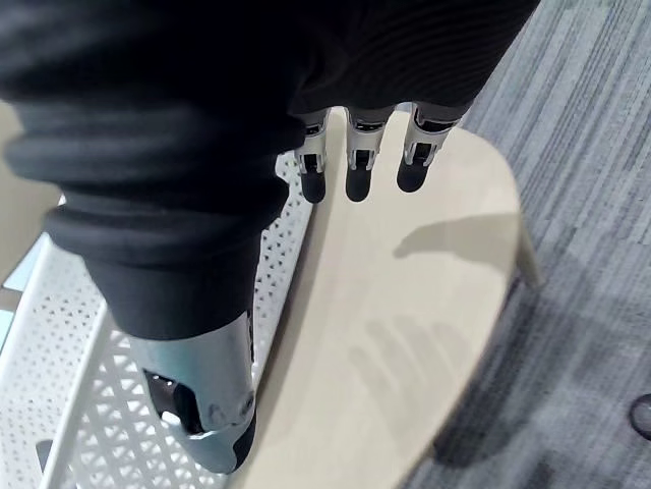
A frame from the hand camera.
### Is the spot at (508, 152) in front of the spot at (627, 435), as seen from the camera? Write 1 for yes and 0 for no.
0

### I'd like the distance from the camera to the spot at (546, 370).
49.1 centimeters.

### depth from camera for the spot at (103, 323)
15.4 centimeters.

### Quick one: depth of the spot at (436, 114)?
10.5 centimeters.

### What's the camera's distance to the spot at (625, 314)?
45.4 centimeters.

